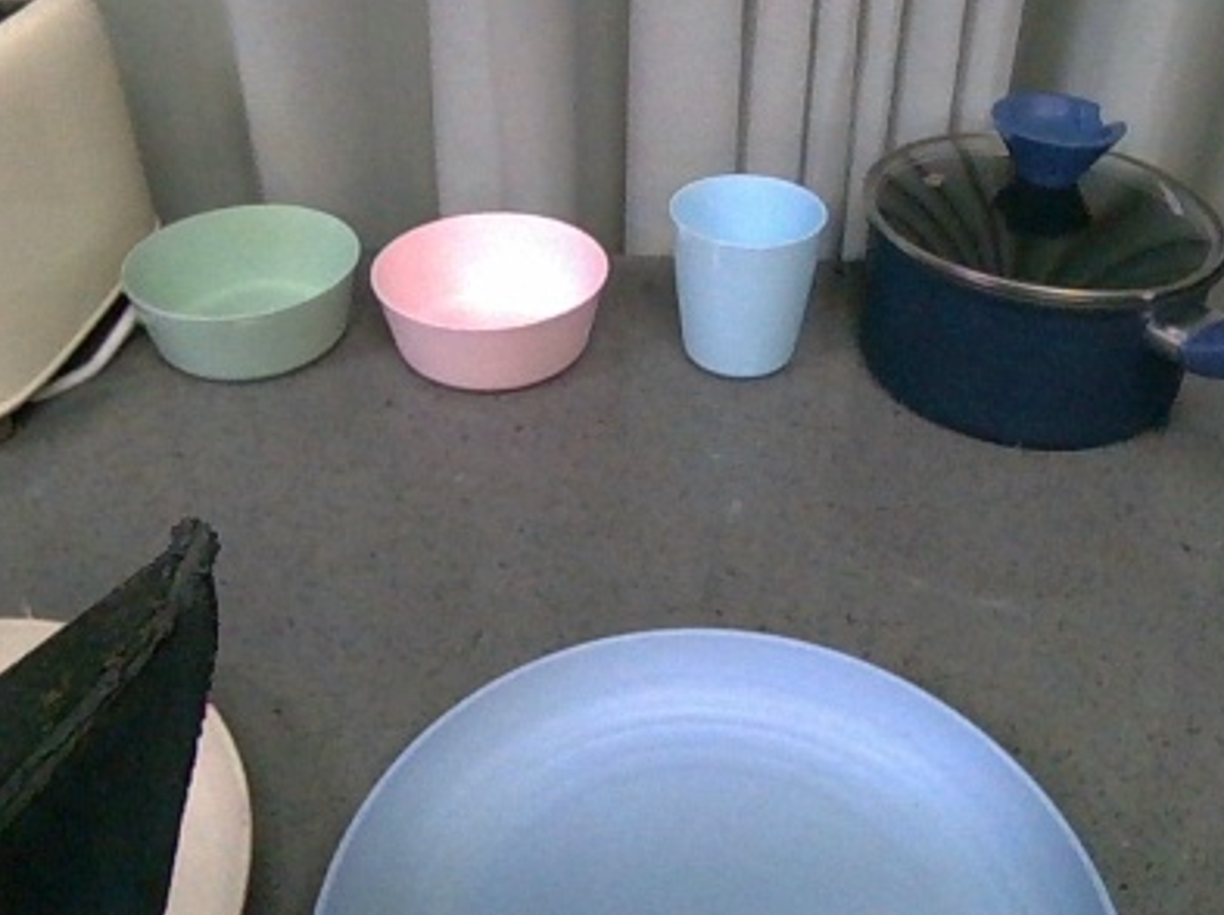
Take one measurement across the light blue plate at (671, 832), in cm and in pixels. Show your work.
True size ≈ 20.9 cm
Edges: (350, 834), (1069, 834)
Size in the image = 1069 − 350 = 719 px
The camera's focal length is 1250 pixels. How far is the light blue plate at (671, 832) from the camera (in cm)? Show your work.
Depth = focal length × true size ÷ size in the image = 1250 × 20.9 ÷ 719 = 36.3 cm
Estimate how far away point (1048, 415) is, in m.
0.552
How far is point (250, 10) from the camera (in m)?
0.645
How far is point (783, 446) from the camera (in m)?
0.563
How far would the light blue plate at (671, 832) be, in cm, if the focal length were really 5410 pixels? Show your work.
Depth = focal length × true size ÷ size in the image = 5410 × 20.9 ÷ 719 = 157.3 cm
